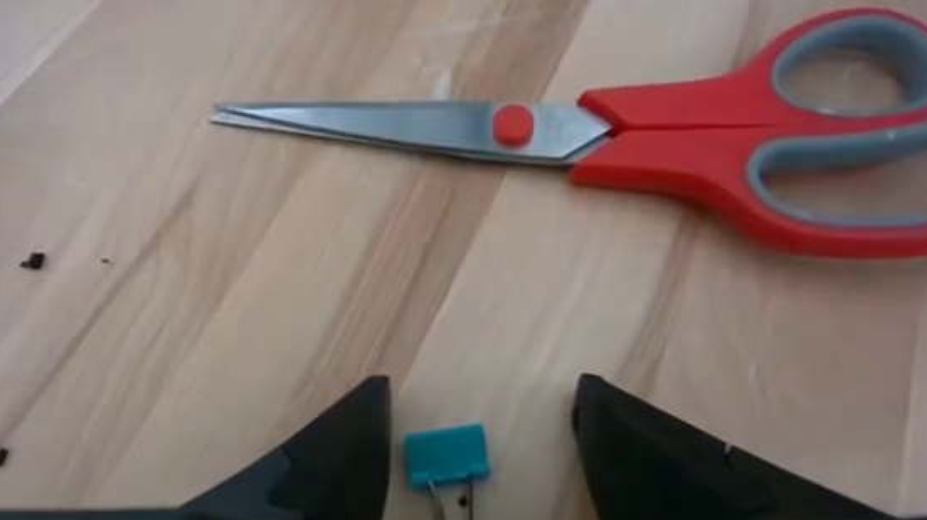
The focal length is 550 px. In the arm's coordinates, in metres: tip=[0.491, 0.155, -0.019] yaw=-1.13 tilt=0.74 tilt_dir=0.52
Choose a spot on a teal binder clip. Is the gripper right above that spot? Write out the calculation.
Teal binder clip: at (446, 458)
Going straight down, the gripper lands at: (479, 398)
Offset right in the image ~ -0.007 m
Offset up in the image ~ -0.012 m
Image right, in the arm's axes = (cos(yaw), sin(yaw)) = (cos(-1.13), sin(-1.13)) = (0.427, -0.904)
Image up, in the arm's axes = (-sin(yaw), cos(yaw)) = (0.904, 0.427)
Move = offset right * image right + offset up * image up = -0.007 * (0.427, -0.904) + (-0.012) * (0.904, 0.427) = (-0.014, 0.001) m
Goal = tip + move = (0.491, 0.155) + (-0.014, 0.001) = (0.477, 0.156) m
Distance to move = sqrt((-0.014)**2 + 0.001**2) = 0.014 m
Lined up (within 0.02 m)? 0.014 < 0.02, so yes
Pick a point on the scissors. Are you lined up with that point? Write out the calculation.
Scissors: at (695, 135)
Going straight down, the gripper lands at: (479, 398)
Offset right in the image ~ 0.048 m
Offset up in the image ~ 0.054 m
Image right, in the arm's axes = (cos(yaw), sin(yaw)) = (cos(-1.13), sin(-1.13)) = (0.427, -0.904)
Image up, in the arm's axes = (-sin(yaw), cos(yaw)) = (0.904, 0.427)
Move = offset right * image right + offset up * image up = 0.048 * (0.427, -0.904) + 0.054 * (0.904, 0.427) = (0.069, -0.020) m
Goal = tip + move = (0.491, 0.155) + (0.069, -0.020) = (0.560, 0.135) m
Distance to move = sqrt(0.069**2 + (-0.020)**2) = 0.072 m
Lined up (within 0.02 m)? 0.072 >= 0.02, so no
